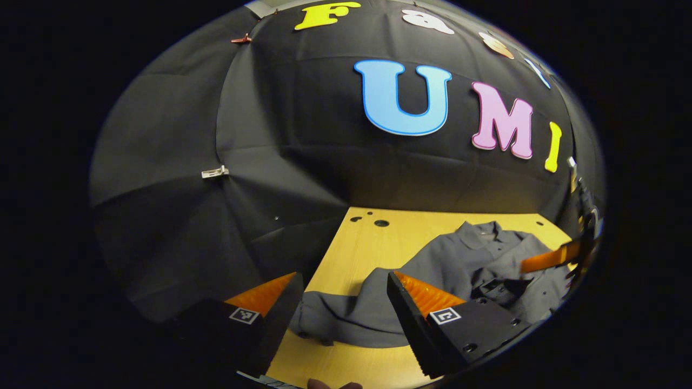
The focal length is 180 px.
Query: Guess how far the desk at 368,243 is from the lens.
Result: 19.0 inches
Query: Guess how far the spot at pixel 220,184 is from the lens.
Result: 18.3 inches
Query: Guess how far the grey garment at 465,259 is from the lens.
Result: 14.0 inches
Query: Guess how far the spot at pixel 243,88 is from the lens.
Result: 16.5 inches
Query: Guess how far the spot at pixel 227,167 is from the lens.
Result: 18.7 inches
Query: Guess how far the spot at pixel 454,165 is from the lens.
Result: 21.0 inches
